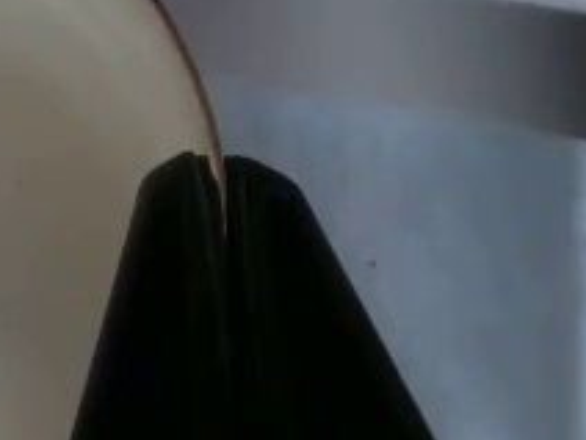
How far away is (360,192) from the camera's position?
0.72 meters

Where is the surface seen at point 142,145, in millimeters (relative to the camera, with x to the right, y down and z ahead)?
(-26, -13, 154)

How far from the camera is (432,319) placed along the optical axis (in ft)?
2.37

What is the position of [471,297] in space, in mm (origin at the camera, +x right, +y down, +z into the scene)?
(132, 59, 720)

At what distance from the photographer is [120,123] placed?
0.16 m

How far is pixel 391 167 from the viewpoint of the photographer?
720 millimetres

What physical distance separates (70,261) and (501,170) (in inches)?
23.07

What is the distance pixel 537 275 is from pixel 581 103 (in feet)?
0.57

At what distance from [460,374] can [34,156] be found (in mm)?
601

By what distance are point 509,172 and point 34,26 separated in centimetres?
59.1

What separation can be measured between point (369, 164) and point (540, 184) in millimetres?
126

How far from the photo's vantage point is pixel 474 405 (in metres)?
0.72

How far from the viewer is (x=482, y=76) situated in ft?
1.92

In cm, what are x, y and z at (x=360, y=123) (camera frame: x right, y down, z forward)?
(4.9, -7.6, 72.0)

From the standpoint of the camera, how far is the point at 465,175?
0.72 metres

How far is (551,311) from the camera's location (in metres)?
0.72

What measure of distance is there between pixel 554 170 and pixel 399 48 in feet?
0.63

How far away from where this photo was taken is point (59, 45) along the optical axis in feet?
0.52
